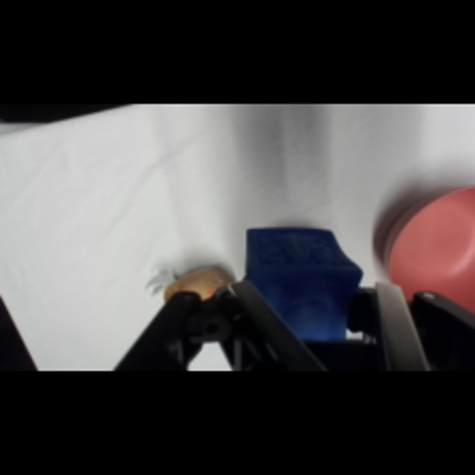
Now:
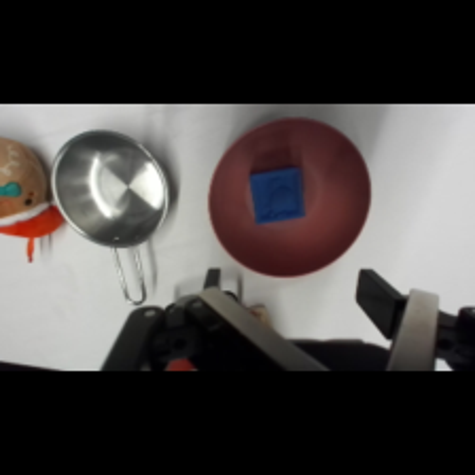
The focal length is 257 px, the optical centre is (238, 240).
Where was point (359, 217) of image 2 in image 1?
out of view
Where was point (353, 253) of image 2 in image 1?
out of view
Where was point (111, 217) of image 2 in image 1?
hidden
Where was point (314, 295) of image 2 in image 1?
out of view
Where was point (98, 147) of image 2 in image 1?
hidden
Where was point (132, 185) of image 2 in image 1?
hidden
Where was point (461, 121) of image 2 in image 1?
out of view
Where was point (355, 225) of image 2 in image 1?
out of view
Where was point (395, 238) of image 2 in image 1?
out of view
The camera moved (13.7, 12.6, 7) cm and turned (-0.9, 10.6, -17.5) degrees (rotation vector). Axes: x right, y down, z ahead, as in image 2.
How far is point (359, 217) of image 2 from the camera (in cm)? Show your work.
Match in image 1: out of view, so can't triangulate
Depth by eye ~ 28.9 cm
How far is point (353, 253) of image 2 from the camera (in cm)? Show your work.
Match in image 1: out of view, so can't triangulate
Depth by eye ~ 35.5 cm
